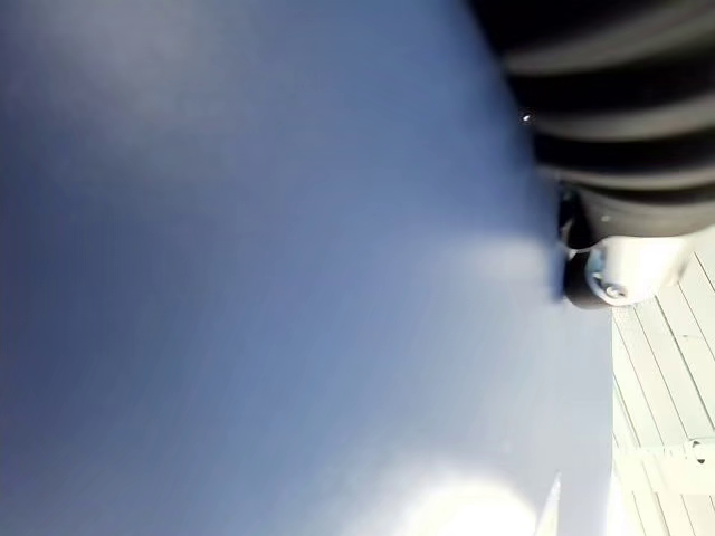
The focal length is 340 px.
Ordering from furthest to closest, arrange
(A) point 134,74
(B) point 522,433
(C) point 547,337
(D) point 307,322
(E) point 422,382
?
(C) point 547,337 > (B) point 522,433 > (E) point 422,382 > (D) point 307,322 > (A) point 134,74

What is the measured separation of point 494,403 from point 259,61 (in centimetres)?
14.2

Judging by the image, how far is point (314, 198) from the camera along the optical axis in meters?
0.072

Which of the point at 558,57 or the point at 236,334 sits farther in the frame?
the point at 558,57

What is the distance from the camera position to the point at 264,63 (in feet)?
0.204

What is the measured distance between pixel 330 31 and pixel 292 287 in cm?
5.5

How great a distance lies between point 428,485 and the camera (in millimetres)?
107

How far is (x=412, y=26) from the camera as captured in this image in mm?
92

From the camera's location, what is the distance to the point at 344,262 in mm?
79

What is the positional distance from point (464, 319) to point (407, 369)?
3.8cm

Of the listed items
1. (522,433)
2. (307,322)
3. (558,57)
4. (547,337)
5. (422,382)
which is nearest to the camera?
(307,322)

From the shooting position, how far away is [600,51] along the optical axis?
0.412 ft

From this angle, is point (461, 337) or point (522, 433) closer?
point (461, 337)

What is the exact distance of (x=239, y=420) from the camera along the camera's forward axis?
63 mm

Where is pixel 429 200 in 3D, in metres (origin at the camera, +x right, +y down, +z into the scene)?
(0.019, -0.024, 0.103)

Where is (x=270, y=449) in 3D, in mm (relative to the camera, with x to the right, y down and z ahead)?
(-20, 35, 68)

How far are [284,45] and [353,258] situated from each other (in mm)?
45

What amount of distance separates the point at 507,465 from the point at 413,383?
9.1 centimetres

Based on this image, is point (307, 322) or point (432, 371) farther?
point (432, 371)

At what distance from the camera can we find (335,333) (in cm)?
7.8

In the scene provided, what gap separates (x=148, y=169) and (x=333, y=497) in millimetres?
79

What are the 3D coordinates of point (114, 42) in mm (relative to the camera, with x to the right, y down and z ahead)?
(-35, -32, 46)

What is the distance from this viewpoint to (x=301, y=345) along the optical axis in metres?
0.071
